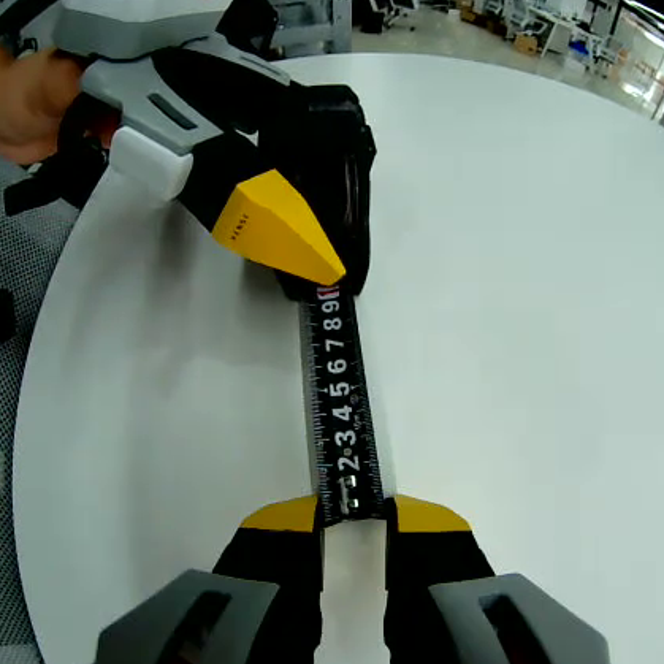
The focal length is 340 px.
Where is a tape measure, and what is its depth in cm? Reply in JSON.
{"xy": [346, 461], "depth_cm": 11.2}
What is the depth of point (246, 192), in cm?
10.3
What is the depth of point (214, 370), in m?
0.15
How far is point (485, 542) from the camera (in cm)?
11.6
